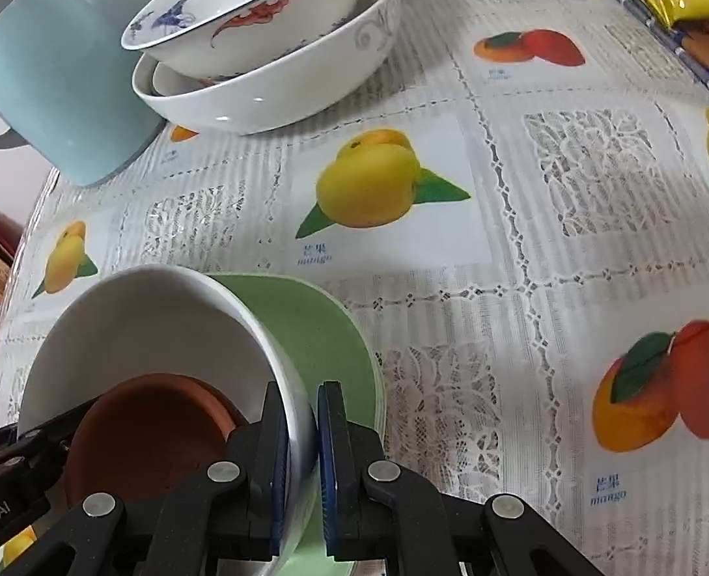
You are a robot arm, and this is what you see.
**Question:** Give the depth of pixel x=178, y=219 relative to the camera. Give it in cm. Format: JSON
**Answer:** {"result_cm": 23.6}

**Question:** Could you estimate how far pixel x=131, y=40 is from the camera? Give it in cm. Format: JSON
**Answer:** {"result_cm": 19.6}

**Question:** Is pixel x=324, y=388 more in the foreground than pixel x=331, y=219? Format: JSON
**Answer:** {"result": true}

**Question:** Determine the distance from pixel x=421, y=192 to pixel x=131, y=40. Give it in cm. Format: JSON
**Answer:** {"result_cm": 21.0}

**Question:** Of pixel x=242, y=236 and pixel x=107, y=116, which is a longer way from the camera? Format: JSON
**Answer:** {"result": "pixel x=107, y=116"}

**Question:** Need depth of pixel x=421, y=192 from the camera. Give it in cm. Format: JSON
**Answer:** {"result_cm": 19.5}

